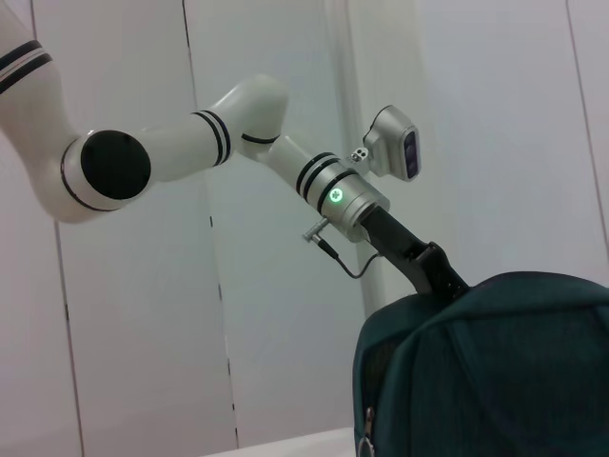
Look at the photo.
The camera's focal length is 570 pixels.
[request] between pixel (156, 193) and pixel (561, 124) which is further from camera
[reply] Pixel (156, 193)
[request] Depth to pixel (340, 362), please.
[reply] About 1.51 m
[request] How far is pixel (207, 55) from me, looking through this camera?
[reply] About 1.52 m
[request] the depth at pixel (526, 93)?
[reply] About 0.83 m
